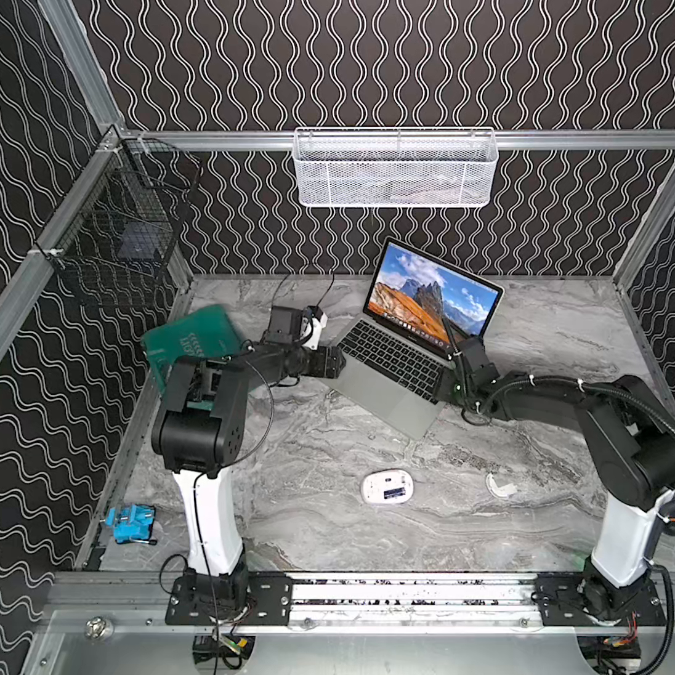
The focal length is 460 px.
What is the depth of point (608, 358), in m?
1.064
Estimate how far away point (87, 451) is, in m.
0.869
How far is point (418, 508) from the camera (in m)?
0.857
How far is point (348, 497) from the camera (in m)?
0.869
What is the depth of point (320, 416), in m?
0.975
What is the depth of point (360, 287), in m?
1.204
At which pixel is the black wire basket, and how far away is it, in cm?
(124, 226), 99.0 cm
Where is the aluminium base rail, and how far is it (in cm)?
(309, 603), 76.8 cm
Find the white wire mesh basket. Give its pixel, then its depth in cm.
(379, 167), 104.2 cm
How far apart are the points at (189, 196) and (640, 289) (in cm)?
115.6
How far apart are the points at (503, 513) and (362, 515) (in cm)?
26.1
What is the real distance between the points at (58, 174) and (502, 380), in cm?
82.3
